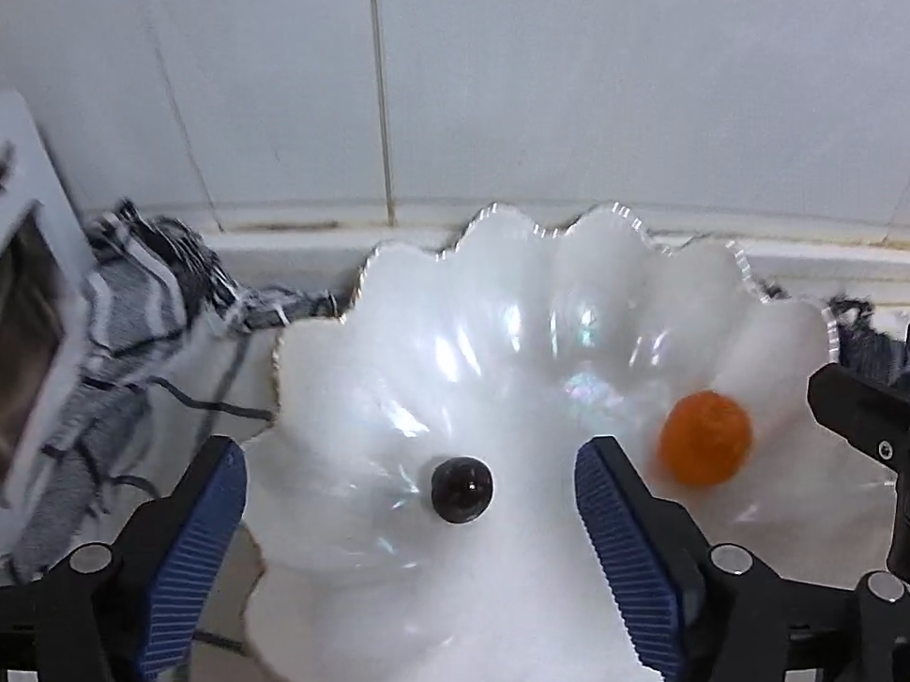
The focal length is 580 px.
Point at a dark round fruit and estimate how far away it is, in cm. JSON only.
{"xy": [461, 480], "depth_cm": 23.4}
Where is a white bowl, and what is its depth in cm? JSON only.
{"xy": [471, 655], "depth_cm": 19.7}
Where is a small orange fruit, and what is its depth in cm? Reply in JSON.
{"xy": [705, 438], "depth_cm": 23.0}
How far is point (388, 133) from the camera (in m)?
0.286
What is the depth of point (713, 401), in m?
0.238
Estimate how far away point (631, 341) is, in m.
0.293
